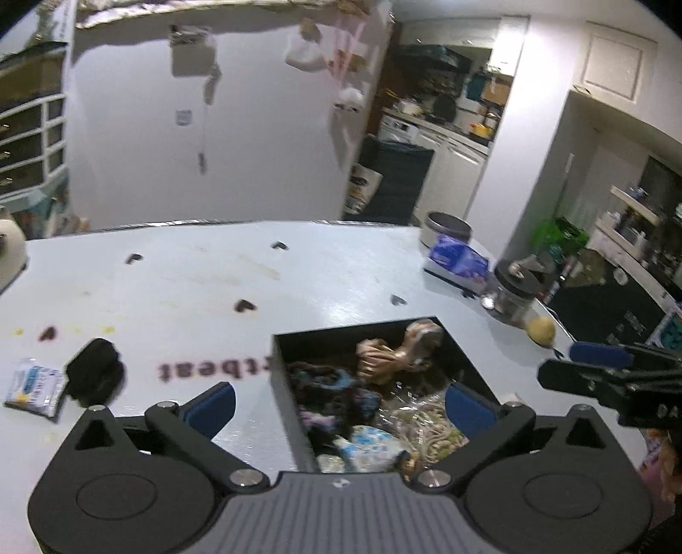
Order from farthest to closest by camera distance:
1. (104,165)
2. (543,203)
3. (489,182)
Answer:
1. (489,182)
2. (543,203)
3. (104,165)

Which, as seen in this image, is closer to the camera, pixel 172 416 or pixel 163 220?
pixel 172 416

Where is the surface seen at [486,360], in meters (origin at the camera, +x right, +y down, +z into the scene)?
(0.218, 0.073, 0.434)

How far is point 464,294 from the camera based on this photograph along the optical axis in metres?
0.559

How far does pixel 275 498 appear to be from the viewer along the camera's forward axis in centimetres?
5.4

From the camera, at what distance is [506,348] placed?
0.465 metres

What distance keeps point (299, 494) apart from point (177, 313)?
0.384 metres

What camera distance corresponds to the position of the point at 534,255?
1.613 meters

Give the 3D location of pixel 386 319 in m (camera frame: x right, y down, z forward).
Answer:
(0.067, 0.012, 0.459)

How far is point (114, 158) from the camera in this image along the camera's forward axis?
83.0 cm

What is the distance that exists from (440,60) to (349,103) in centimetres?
203.6

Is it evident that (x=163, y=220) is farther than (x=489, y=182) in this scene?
No

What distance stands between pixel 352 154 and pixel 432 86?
7.940ft

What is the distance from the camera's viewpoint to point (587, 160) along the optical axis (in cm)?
139.0

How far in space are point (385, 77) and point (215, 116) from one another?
263.9 cm

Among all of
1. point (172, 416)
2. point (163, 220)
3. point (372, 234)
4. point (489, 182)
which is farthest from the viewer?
point (489, 182)

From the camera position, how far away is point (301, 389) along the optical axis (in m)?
0.276

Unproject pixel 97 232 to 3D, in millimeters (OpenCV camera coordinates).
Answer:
(-472, -153, 472)

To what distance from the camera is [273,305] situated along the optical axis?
0.430 metres

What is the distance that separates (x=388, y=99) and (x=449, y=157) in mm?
1235

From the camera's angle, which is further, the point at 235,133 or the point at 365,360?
the point at 235,133

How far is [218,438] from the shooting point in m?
0.270

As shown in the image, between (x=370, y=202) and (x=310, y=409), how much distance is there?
125.8 cm
